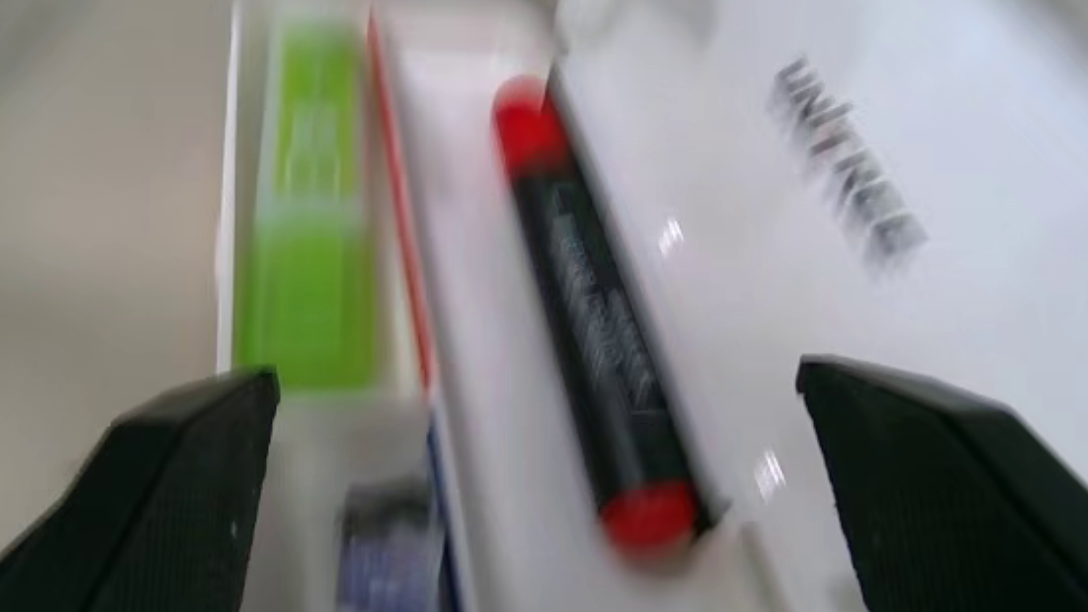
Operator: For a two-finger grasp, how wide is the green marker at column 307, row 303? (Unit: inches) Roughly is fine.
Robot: 1 in.
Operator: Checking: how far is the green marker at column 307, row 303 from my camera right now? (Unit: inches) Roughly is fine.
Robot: 6 in.
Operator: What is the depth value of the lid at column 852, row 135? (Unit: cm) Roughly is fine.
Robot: 15 cm.
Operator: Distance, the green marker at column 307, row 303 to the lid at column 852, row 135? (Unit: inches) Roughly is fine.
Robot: 4 in.
